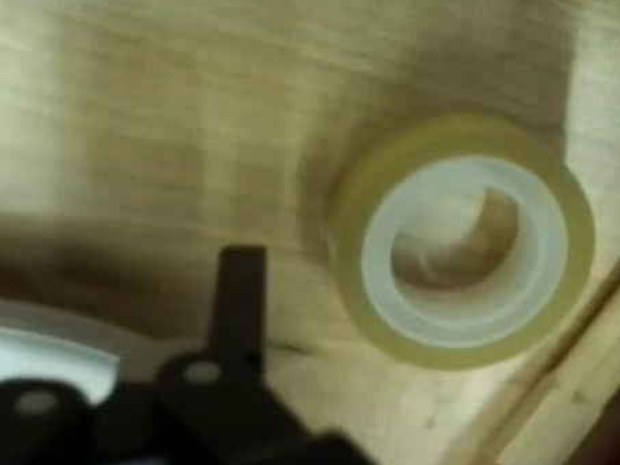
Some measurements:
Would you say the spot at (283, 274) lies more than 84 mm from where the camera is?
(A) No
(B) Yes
B
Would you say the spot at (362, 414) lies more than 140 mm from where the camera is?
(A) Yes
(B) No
A
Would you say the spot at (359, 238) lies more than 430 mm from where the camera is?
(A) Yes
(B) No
B
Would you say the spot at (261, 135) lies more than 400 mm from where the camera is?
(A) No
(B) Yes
A
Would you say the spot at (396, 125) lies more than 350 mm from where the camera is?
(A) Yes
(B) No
B
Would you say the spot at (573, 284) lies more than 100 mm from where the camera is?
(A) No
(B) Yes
B
